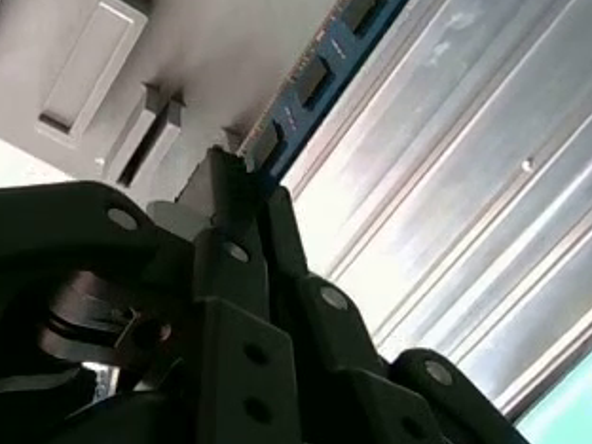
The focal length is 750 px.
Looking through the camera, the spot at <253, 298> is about 12 cm away.
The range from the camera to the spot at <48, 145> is 29 cm.
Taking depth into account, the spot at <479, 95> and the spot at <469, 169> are 3 cm apart.
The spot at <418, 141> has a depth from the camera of 32 cm.
